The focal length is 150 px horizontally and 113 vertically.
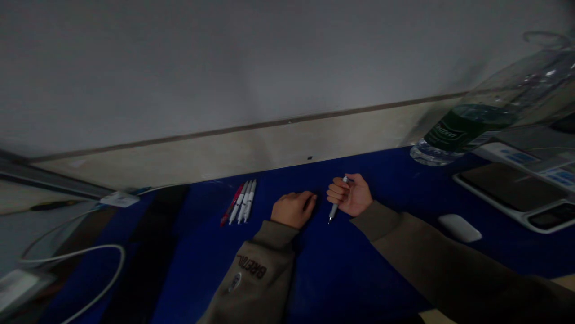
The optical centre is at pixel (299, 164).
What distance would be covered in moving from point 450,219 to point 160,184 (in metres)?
0.724

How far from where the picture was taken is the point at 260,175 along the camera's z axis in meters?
0.436

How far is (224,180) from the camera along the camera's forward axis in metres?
0.432

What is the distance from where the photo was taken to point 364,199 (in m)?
0.291

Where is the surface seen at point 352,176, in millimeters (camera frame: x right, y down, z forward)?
(118, 37, 327)

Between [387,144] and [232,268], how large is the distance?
0.549 meters

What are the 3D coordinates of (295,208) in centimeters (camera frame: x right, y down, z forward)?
(-0.8, 11.6, 29.0)

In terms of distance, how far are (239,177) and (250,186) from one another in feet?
0.213

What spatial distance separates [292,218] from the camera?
0.930 ft

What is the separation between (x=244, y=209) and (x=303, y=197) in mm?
155

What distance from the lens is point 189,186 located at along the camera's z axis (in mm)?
434

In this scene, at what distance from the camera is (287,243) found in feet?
0.867

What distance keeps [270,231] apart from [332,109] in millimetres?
348

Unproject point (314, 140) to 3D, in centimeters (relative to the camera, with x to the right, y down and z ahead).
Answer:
(3.7, -8.1, 37.8)

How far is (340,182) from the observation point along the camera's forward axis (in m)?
0.331

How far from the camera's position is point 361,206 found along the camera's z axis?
0.947ft

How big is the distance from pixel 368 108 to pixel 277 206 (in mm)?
349

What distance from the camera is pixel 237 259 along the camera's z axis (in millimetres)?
259
